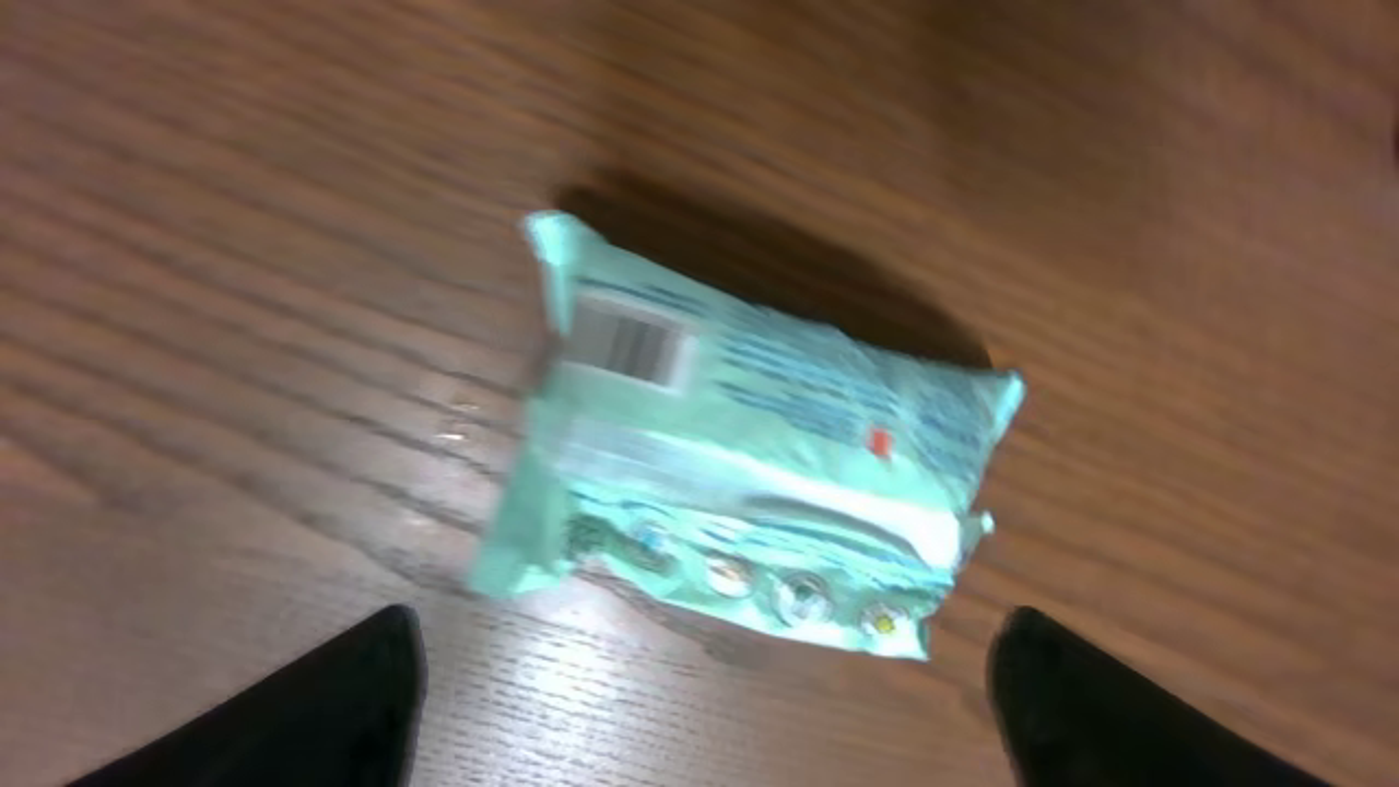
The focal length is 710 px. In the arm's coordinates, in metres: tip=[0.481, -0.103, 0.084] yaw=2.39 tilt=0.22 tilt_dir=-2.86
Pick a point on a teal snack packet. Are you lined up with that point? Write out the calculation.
Teal snack packet: at (755, 455)
Going straight down, the gripper lands at: (667, 490)
Error right in the picture ≈ 0.017 m
Error up in the picture ≈ 0.008 m
Picture right, in the arm's axes = (cos(yaw), sin(yaw)) = (cos(2.39), sin(2.39)) = (-0.731, 0.683)
Picture up, in the arm's axes = (-sin(yaw), cos(yaw)) = (-0.683, -0.731)
Move = error right × picture right + error up × picture up = 0.017 × (-0.731, 0.683) + 0.008 × (-0.683, -0.731) = (-0.018, 0.006) m
Goal = tip + move = (0.481, -0.103) + (-0.018, 0.006) = (0.463, -0.097) m
Length of the move = √((-0.018)² + 0.006²) = 0.019 m
Lined up (within 0.02 m)? 0.019 < 0.02, so yes
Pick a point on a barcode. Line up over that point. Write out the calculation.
Barcode: at (624, 339)
Going straight down, the gripper lands at: (667, 490)
Error right in the picture ≈ -0.008 m
Error up in the picture ≈ 0.031 m
Picture right, in the arm's axes = (cos(yaw), sin(yaw)) = (cos(2.39), sin(2.39)) = (-0.731, 0.683)
Picture up, in the arm's axes = (-sin(yaw), cos(yaw)) = (-0.683, -0.731)
Move = error right × picture right + error up × picture up = -0.008 × (-0.731, 0.683) + 0.031 × (-0.683, -0.731) = (-0.015, -0.028) m
Goal = tip + move = (0.481, -0.103) + (-0.015, -0.028) = (0.466, -0.131) m
Length of the move = √((-0.015)² + (-0.028)²) = 0.032 m
Lined up already (within 0.02 m)? 0.032 ≥ 0.02, so no
